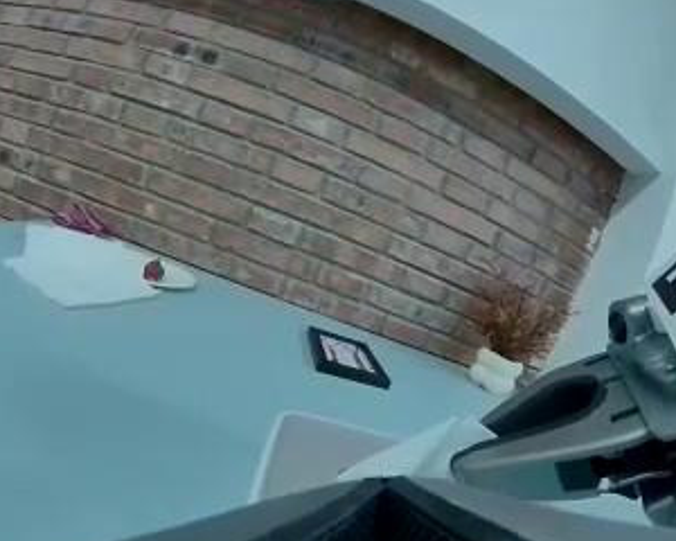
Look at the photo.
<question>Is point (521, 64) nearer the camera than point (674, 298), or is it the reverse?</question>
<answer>point (674, 298)</answer>
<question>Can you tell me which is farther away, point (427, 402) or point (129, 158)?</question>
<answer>point (129, 158)</answer>
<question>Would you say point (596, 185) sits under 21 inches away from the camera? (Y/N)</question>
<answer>N</answer>
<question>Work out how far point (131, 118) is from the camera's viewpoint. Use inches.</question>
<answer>27.4</answer>
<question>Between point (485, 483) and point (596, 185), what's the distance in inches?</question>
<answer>37.4</answer>
